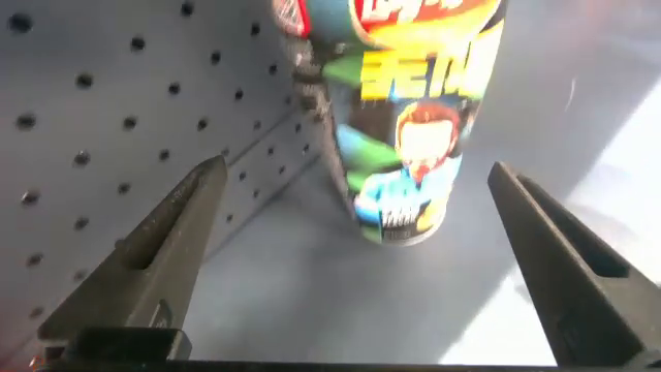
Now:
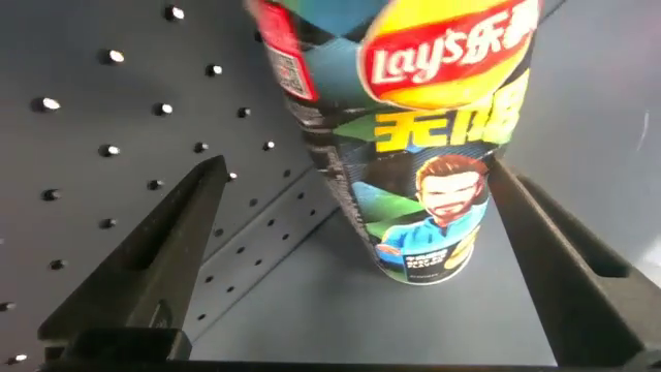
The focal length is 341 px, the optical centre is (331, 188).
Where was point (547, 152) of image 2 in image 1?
[496, 112]
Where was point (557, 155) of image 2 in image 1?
[504, 114]
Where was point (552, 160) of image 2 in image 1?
[500, 119]
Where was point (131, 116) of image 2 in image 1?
[107, 45]
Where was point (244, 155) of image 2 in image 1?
[217, 101]
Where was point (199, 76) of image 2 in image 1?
[175, 14]
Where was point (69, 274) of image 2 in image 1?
[42, 211]
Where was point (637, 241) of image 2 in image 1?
[566, 184]
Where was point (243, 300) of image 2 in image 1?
[216, 255]
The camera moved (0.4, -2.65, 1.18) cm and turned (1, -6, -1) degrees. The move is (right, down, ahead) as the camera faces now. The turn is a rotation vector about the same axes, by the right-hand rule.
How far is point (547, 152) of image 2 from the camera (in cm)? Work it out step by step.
Same point in image 1: (496, 112)
Lens distortion: small
With the camera's turn undone = (496, 112) rotated by (-1, 6, 1) degrees = (543, 117)
Disparity in y = 117 - 152 = -35 px
Pixels from centre = 117 - 188 = -71 px
Depth = (focal length × move down - pixels from centre × move ahead) / disparity = (341 × (-2.65) - (-71) × 1.18) / (-35) = (-903.65 - (-83.78)) / (-35) = -819.87 / (-35) = 23.4 cm
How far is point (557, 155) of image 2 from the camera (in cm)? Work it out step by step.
Same point in image 1: (504, 114)
Lens distortion: small
With the camera's turn undone = (504, 114) rotated by (-1, 6, 1) degrees = (552, 119)
Disparity in y = 119 - 155 = -36 px
Pixels from centre = 119 - 188 = -69 px
Depth = (focal length × move down - pixels from centre × move ahead) / disparity = (341 × (-2.65) - (-69) × 1.18) / (-36) = (-903.65 - (-81.42)) / (-36) = -822.23 / (-36) = 22.8 cm
